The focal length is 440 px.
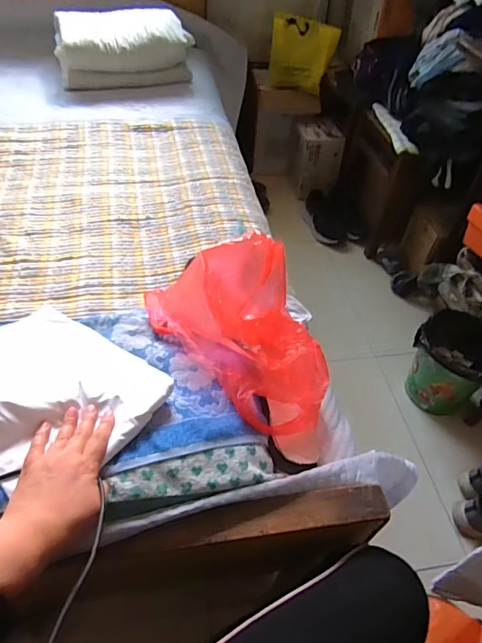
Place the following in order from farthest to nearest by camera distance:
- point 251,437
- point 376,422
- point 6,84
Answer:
point 6,84
point 376,422
point 251,437

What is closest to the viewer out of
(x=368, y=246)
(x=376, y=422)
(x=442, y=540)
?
(x=442, y=540)

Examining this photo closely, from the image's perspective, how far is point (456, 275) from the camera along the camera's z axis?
1329 millimetres

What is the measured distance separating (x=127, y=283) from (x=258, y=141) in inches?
53.50

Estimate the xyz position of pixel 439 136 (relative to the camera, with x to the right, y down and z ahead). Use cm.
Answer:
(62.2, -57.8, 139.8)

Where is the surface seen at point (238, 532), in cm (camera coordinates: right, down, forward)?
(-0.3, 24.5, 50.9)

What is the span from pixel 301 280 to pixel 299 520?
4.250 feet

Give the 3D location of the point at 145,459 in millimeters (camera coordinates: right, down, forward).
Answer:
(-111, 161, 514)

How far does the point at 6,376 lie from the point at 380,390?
1.089 m

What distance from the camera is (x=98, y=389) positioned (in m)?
0.575

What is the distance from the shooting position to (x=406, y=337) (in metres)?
1.383

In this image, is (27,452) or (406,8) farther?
(406,8)

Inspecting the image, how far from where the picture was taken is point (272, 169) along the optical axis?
2.034 meters

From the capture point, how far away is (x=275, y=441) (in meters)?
0.584

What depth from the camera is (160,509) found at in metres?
0.498

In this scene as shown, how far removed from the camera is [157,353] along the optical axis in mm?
656

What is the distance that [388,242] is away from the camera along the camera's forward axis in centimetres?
167.3

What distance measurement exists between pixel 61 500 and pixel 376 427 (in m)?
1.036

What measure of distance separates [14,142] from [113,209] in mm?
426

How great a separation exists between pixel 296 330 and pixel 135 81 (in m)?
1.267

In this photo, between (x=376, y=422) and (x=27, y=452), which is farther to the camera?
(x=376, y=422)

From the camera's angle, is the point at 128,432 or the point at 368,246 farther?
the point at 368,246

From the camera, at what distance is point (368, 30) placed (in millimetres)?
1776
